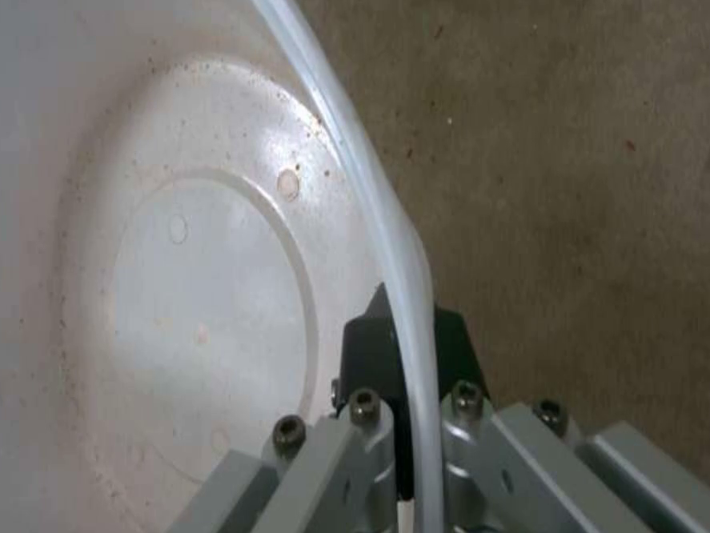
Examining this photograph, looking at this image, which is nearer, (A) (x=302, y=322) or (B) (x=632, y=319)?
(A) (x=302, y=322)

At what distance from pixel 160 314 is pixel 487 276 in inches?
24.22

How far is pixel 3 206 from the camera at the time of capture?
177mm

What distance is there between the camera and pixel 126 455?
7.90 inches

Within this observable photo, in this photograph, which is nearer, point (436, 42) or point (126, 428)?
point (126, 428)

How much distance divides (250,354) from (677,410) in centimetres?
72.9

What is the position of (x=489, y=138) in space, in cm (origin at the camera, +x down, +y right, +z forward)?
(-16.8, 23.8, 68.5)

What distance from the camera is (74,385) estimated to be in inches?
7.99

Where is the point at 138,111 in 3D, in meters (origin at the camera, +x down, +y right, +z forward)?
(-0.055, -0.102, 0.186)

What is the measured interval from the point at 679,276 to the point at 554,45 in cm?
34.0

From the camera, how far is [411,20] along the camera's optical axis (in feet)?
2.336

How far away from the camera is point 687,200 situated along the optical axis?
58.4 centimetres

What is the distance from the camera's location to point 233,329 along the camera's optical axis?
187 mm

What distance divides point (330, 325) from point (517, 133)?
0.602 m

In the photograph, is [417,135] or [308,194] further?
[417,135]

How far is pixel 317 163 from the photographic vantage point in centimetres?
17.3

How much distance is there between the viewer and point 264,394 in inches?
7.28

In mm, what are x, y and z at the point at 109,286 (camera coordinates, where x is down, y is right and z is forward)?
(8, -124, 200)

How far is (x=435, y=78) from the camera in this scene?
2.326 feet

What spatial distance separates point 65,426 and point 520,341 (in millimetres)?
669

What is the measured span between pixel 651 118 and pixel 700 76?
0.071m
